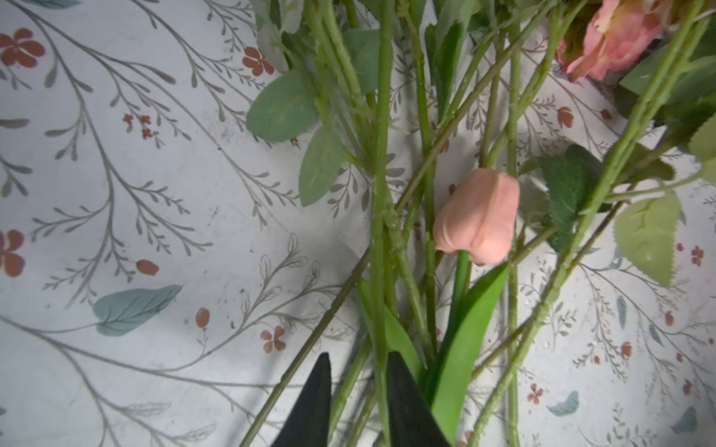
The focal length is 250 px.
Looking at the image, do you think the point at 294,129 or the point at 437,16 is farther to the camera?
the point at 437,16

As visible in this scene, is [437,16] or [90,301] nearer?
[90,301]

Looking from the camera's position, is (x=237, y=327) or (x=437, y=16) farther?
(x=437, y=16)

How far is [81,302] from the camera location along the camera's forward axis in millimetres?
102

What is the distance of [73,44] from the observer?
105 millimetres

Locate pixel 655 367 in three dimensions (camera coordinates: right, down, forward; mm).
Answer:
(227, 103, 192)

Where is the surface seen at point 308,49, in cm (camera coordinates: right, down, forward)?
(-2.0, -6.6, 10.1)

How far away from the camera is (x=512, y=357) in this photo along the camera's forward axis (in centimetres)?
13.8

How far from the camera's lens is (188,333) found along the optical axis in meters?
0.11

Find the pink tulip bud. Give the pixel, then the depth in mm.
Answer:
(478,212), 104 mm

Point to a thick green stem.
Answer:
(379, 232)

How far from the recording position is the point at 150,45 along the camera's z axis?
4.41 inches

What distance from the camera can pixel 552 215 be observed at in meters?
0.12

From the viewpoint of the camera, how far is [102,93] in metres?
0.11

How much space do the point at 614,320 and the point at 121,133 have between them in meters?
0.32

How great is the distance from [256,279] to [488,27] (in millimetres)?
187

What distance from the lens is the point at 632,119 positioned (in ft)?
0.39

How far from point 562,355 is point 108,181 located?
0.885 feet

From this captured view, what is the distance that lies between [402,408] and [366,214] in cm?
8.5
